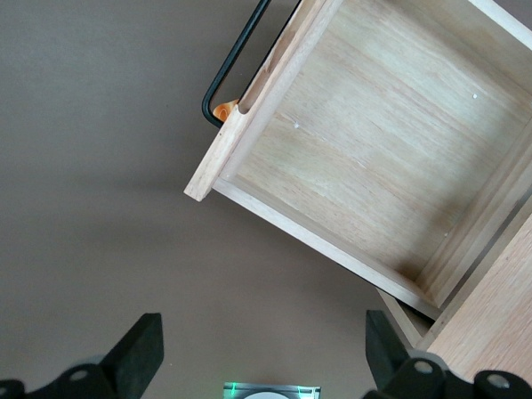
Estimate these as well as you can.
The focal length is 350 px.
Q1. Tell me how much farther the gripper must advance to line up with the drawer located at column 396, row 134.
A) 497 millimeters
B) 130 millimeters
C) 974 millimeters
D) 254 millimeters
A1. D

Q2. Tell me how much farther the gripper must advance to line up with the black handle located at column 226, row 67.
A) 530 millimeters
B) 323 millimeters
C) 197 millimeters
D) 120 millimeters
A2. C

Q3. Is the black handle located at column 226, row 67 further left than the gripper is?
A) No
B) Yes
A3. B

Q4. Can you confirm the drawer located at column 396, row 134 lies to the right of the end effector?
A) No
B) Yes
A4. B

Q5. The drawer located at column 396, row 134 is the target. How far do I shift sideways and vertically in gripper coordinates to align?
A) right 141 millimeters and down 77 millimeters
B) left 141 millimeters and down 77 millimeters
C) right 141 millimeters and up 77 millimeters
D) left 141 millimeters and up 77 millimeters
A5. C

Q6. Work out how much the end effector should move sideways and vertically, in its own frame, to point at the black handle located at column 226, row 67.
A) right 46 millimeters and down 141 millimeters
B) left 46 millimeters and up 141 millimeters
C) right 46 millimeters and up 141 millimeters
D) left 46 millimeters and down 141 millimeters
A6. B

